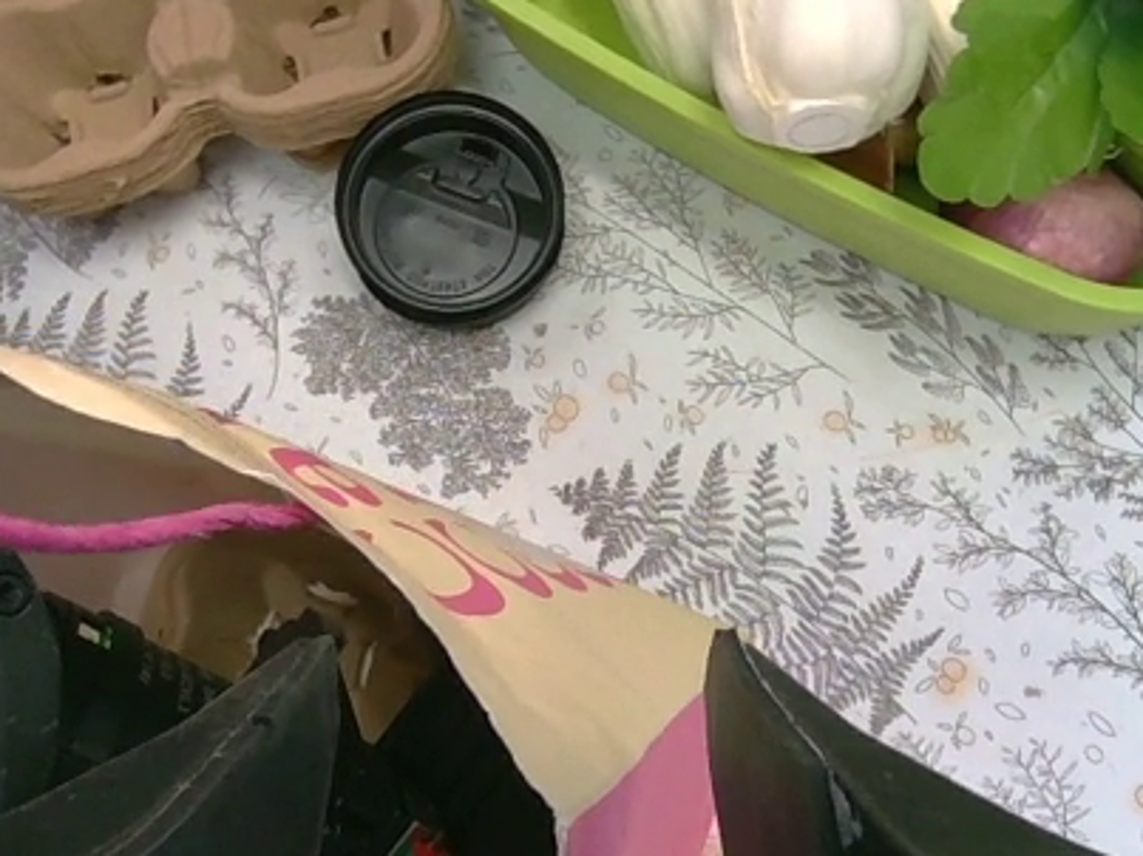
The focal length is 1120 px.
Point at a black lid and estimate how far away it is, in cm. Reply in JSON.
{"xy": [452, 182], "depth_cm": 46.1}
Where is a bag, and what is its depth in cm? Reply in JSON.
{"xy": [628, 758], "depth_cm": 18.0}
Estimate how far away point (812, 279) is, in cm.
46.3
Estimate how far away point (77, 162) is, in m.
0.451
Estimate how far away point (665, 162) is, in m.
0.485
